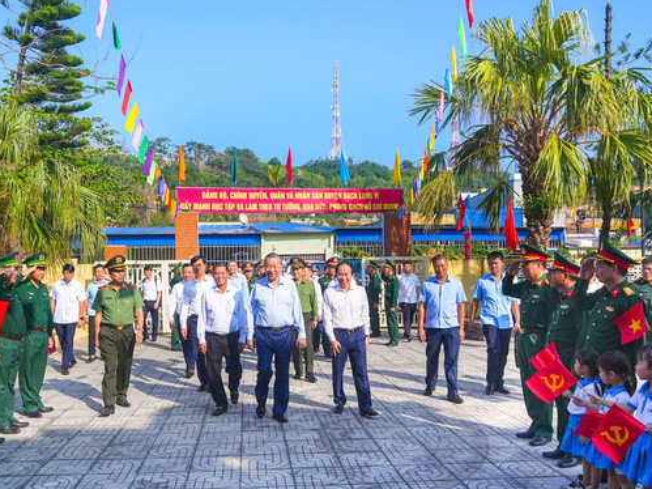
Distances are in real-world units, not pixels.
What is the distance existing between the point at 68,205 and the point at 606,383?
32.8 ft

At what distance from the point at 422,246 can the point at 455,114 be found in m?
13.6

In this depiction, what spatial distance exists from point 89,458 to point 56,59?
22208mm

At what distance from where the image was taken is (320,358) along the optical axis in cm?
1243

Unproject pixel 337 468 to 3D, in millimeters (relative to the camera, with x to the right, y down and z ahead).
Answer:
(98, 1885, 5564)

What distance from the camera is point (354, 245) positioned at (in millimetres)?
26488

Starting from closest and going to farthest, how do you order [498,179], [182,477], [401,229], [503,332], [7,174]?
[182,477] → [503,332] → [7,174] → [498,179] → [401,229]

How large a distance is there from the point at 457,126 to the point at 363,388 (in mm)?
7990

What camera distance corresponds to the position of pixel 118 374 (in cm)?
803

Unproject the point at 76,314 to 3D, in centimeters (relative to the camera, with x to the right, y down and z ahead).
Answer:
(-405, 113, 1058)

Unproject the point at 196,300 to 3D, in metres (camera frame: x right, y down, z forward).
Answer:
(-1.87, 0.80, 9.52)

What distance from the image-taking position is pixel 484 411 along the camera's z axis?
7.80m

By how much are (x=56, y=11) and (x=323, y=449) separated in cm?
2547

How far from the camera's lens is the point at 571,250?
21.0 m

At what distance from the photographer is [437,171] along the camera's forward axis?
589 inches

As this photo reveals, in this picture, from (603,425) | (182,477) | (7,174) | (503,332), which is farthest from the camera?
(7,174)

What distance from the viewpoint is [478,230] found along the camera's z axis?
97.6 ft

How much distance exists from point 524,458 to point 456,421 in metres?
1.42

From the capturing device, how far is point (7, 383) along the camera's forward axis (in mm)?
6775

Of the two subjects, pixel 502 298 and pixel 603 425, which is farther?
pixel 502 298

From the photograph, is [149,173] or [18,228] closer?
[18,228]

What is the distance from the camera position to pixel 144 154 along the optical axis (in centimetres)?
1393
